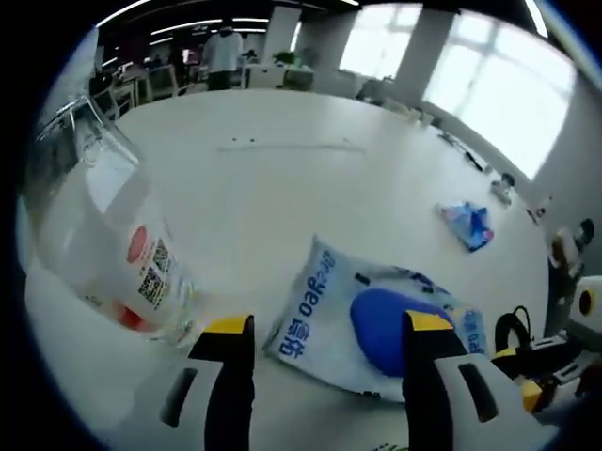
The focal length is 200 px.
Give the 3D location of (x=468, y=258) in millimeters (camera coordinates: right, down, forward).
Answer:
(232, 43, 246)

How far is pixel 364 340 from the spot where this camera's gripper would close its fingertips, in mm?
49

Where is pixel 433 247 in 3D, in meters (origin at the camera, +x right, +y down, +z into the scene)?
(0.153, 0.022, 0.239)

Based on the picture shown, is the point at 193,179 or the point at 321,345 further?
the point at 193,179

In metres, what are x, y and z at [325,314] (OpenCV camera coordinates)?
(0.005, 0.063, 0.142)

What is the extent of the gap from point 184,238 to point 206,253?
3.2 cm

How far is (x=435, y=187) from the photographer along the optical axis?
1.220ft

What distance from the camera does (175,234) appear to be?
0.16 metres

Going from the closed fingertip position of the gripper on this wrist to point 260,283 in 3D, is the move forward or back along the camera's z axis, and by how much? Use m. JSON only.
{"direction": "forward", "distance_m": 0.031}

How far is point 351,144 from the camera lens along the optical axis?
39.5 cm

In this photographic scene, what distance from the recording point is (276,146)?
316 mm

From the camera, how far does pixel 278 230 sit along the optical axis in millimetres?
197

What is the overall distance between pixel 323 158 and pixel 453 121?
2496 mm

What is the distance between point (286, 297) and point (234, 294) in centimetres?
4.2

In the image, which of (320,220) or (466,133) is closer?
(320,220)

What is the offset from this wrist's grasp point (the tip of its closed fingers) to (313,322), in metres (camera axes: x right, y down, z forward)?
(-0.002, 0.015, 0.009)

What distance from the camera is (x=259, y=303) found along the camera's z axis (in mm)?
144

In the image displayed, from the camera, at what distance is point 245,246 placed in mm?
176

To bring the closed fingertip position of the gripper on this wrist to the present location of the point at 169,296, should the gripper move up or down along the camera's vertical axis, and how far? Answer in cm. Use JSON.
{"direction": "up", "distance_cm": 2.2}

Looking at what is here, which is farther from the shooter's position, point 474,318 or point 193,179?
point 193,179

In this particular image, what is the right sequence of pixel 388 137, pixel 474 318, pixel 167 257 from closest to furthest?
pixel 167 257 → pixel 474 318 → pixel 388 137

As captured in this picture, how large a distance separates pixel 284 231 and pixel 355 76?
7.095 ft

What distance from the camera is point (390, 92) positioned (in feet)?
6.17

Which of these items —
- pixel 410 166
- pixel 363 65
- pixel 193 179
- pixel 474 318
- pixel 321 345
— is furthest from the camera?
pixel 363 65

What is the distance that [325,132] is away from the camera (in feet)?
1.36

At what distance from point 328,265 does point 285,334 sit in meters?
0.07

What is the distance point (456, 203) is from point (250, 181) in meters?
0.41
